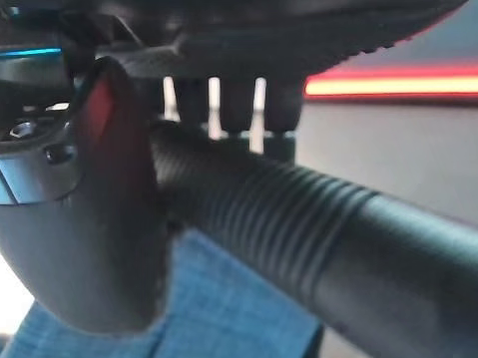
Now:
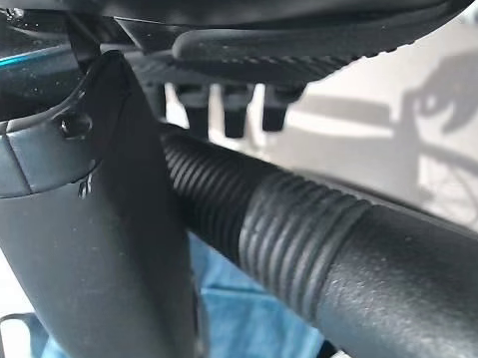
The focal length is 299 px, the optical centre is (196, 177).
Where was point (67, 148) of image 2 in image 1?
moved
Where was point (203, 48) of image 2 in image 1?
on the gripper
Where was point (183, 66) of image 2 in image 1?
on the gripper
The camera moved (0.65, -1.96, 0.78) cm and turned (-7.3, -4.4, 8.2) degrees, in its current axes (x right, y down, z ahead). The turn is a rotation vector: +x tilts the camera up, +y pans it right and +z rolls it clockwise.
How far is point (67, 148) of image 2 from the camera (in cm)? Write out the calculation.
Match in image 1: it moved, so can't triangulate
Estimated depth ≈ 5.4 cm
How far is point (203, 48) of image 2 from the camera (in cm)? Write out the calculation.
Match in image 1: it moves with the camera, so can't triangulate
Estimated depth ≈ 6.0 cm
